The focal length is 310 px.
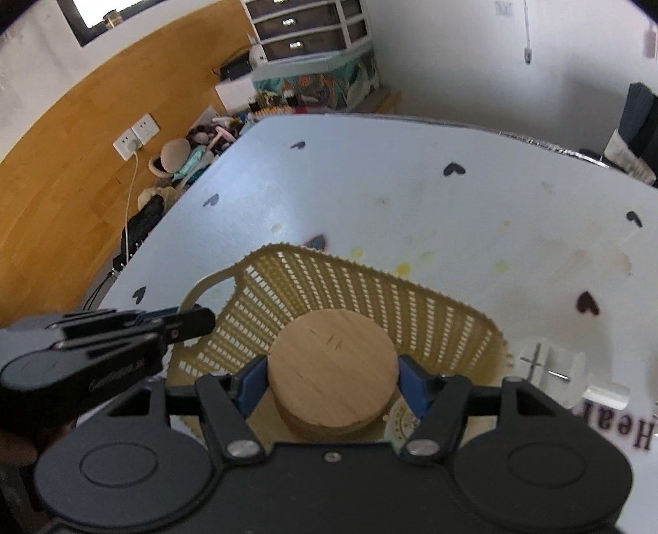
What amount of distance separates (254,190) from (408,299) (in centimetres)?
32.5

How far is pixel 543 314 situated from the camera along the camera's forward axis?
0.225 meters

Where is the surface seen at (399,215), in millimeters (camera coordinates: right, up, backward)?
(70, 77, -323)

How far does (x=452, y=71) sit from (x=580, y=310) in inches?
38.38

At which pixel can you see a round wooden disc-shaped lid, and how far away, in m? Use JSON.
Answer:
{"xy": [332, 365], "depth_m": 0.123}

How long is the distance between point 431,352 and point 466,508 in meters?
0.171

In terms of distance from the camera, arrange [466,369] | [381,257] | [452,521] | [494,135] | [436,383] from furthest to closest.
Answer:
[494,135], [381,257], [466,369], [436,383], [452,521]

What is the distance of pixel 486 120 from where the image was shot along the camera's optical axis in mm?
890

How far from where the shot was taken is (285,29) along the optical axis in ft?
2.367

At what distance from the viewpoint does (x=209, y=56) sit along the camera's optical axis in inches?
34.22

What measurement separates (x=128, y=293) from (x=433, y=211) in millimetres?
430

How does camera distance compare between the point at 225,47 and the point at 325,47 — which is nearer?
the point at 325,47

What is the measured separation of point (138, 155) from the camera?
81.8 centimetres

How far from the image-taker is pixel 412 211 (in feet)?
1.057

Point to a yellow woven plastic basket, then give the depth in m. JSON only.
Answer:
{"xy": [370, 295], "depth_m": 0.197}

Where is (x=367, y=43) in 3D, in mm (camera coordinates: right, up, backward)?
(109, 837, -809)

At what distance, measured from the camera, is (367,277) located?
184mm

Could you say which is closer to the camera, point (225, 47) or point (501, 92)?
point (501, 92)

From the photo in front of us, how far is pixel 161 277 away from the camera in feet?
1.225
